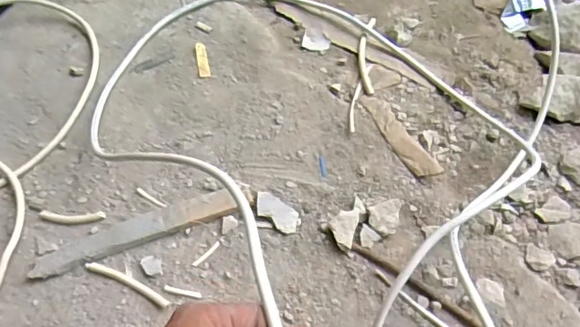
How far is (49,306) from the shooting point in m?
0.563

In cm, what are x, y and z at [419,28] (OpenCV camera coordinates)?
(19.9, -20.8, 76.7)

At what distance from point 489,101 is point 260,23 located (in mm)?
350

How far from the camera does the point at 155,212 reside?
23.85 inches

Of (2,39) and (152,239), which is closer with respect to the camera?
(152,239)

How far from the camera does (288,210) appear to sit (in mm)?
600

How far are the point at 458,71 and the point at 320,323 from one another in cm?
41.0

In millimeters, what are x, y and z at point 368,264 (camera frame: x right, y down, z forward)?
(90, 116, 573)

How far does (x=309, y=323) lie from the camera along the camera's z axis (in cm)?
54.8

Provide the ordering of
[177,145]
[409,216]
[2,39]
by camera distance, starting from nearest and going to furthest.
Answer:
[409,216], [177,145], [2,39]

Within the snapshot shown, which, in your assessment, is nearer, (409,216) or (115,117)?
(409,216)

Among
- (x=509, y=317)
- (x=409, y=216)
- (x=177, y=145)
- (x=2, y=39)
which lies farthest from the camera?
(x=2, y=39)

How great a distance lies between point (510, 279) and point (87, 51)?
25.48 inches

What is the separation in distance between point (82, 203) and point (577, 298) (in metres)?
0.600

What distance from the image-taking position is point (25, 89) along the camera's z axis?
2.356 ft

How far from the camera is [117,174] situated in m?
0.646

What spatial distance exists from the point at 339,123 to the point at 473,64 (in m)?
0.235

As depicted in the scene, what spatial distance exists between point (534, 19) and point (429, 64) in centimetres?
22.0

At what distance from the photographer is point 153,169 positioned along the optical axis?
0.648 meters

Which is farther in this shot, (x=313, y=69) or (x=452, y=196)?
(x=313, y=69)

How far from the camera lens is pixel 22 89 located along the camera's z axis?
2.356 ft

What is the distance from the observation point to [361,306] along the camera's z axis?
0.555 meters

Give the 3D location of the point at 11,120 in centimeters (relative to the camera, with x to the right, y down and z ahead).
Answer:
(-38.4, -5.9, 69.0)
